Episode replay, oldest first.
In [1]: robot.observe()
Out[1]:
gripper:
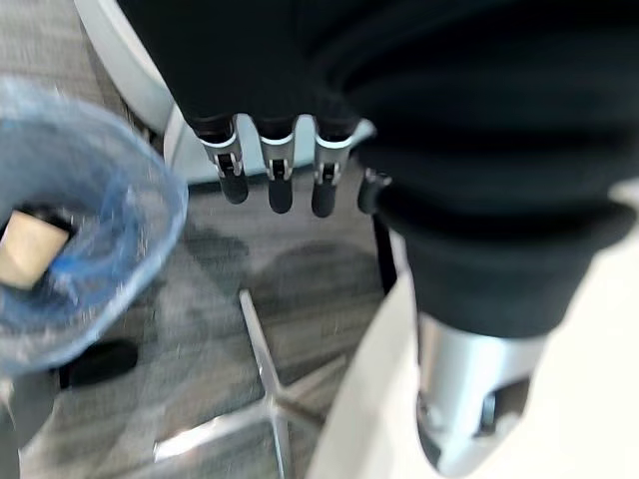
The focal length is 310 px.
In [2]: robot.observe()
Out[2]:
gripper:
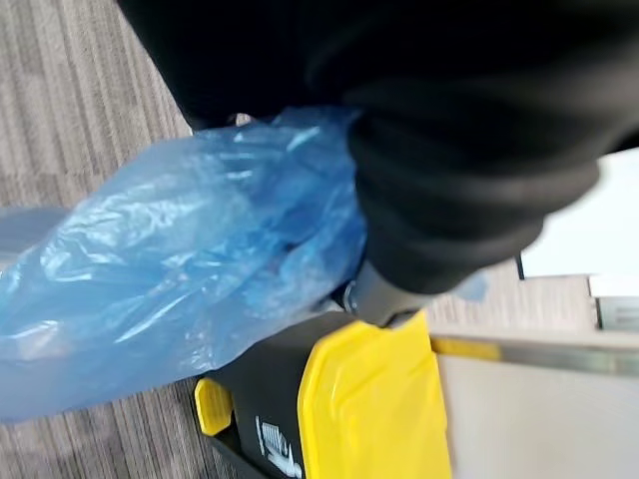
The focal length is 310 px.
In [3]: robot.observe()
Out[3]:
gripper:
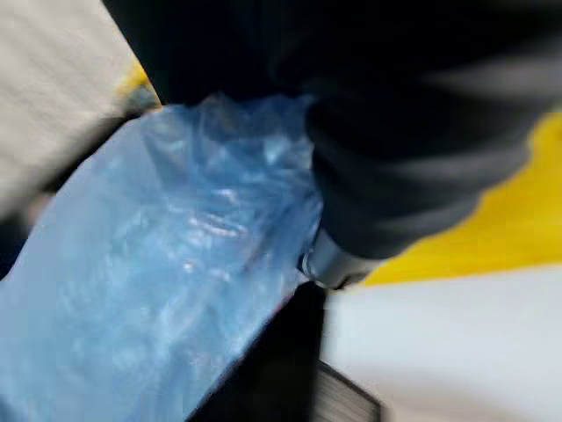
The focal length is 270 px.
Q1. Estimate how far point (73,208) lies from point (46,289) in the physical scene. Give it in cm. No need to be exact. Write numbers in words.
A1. Four centimetres

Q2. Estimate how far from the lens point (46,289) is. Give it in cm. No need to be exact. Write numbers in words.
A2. Twelve centimetres

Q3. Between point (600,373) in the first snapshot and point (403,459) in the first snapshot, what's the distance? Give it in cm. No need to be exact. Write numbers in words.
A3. Nine centimetres

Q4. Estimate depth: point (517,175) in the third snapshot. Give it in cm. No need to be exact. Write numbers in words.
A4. Twenty-three centimetres

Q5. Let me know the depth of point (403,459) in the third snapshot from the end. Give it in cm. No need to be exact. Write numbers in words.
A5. Eleven centimetres

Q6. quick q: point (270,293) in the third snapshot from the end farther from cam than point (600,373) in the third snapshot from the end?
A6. Yes

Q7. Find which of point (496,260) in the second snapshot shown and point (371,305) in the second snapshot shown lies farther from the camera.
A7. Point (371,305) in the second snapshot shown

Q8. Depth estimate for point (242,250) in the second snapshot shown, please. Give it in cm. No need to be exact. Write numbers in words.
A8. Nine centimetres

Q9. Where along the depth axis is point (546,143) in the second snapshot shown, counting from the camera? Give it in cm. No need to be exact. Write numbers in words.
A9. Five centimetres

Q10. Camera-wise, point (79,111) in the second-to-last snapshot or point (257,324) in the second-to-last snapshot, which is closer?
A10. Point (257,324) in the second-to-last snapshot

